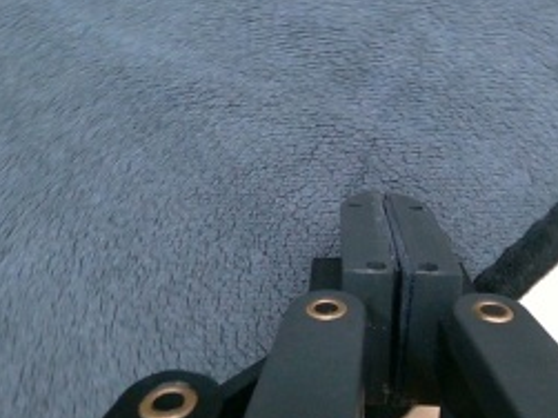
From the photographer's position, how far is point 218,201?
16.1cm

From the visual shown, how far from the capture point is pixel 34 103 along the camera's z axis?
190 mm

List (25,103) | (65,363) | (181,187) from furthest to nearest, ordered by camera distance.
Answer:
(25,103) → (181,187) → (65,363)

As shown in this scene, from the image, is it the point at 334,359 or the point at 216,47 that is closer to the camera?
the point at 334,359

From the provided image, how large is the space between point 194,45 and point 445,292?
0.499ft

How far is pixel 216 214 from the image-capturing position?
160mm

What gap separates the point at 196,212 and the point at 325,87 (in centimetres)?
6.5

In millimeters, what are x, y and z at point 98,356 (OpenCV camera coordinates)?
(-51, 42, 144)

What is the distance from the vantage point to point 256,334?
0.130m

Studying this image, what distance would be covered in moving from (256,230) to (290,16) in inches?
3.69

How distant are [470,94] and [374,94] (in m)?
0.035

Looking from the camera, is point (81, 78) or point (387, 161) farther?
point (81, 78)

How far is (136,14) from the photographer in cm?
20.5

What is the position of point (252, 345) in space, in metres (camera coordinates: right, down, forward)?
(-0.007, 0.036, 0.128)

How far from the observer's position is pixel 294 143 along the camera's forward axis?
0.551 ft

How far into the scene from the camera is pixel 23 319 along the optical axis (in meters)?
0.151

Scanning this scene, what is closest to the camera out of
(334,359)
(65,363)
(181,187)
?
(334,359)

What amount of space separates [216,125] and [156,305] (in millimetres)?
65

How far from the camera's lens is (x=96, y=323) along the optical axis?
0.149 meters

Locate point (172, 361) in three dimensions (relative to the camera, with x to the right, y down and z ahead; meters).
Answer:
(-0.027, 0.039, 0.127)

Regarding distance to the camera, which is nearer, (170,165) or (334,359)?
(334,359)

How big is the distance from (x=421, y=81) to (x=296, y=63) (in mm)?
47

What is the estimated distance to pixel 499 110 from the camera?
0.164 metres
